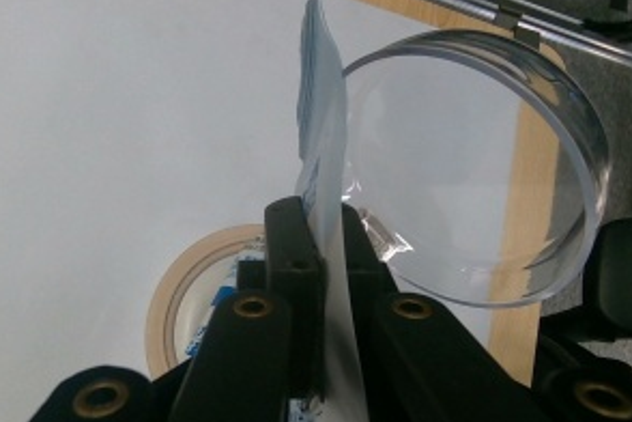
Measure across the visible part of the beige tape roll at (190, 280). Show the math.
Physical size ≈ 5.3 cm
Opposite edges: (146, 360), (228, 229)
Apparent size = √((228 − 146)² + (360 − 229)²) = 155 px
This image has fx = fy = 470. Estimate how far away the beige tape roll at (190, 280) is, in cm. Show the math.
Distance from the camera = focal length × physical size ÷ apparent size = 470 × 5.3 ÷ 155 = 16.1 cm
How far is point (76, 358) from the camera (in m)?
0.239
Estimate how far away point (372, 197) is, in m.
0.155
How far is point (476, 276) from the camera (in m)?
0.143
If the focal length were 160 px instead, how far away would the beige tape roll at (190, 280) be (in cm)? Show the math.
Distance from the camera = focal length × physical size ÷ apparent size = 160 × 5.3 ÷ 155 = 5.5 cm
